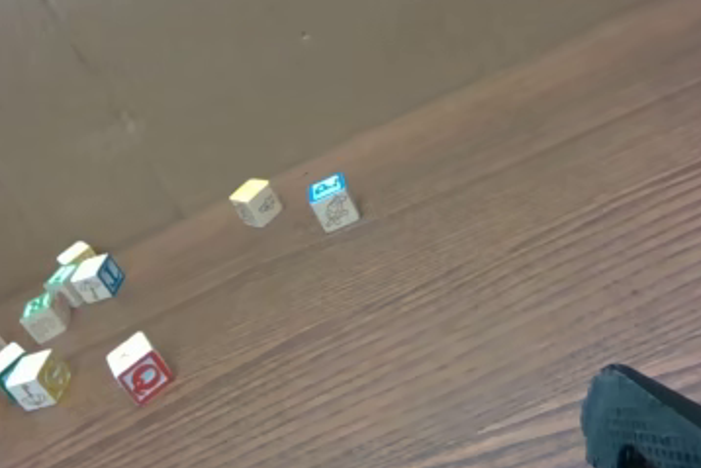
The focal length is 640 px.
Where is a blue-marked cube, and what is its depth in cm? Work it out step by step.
Pixel: (96, 282)
Opposite edges: (80, 296), (115, 261)
Size in pixels = √((115 - 80)² + (296 - 261)²) = 49 px
Physical size ≈ 4.3 cm
Depth = focal length · physical size / size in pixels = 640 · 4.3 / 49 = 56.2 cm
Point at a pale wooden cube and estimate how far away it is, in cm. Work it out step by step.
Pixel: (40, 378)
Opposite edges: (20, 361), (57, 398)
Size in pixels = √((57 - 20)² + (398 - 361)²) = 52 px
Physical size ≈ 4.0 cm
Depth = focal length · physical size / size in pixels = 640 · 4.0 / 52 = 49.2 cm
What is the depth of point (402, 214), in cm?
47.6
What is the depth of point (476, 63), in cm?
61.3
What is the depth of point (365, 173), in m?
0.559
